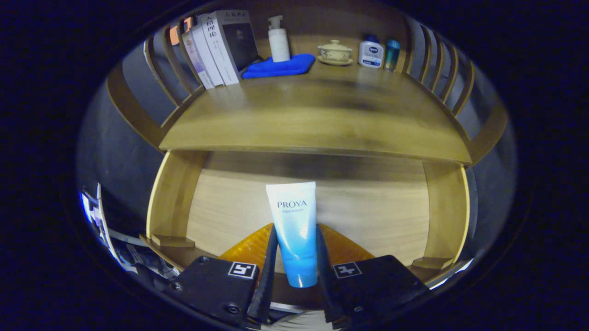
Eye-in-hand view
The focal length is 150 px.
[request] What's the extra depth of the open drawer at (174, 197) beyond point (254, 126)? Reply in plain English.
[reply] Approximately 33 mm.
[request] How far off is the saucer at (336, 62) from whoever took this picture? Reply in plain English.
[reply] Looks like 244 mm.
[request] What distance separates point (316, 83) from the saucer at (336, 62)? Reply in plain English.
[reply] About 131 mm, straight-line.
[request] Kindly provide the distance between the open drawer at (174, 197) and the blue cloth at (278, 66). Reply in plain English.
[reply] The distance is about 358 mm.
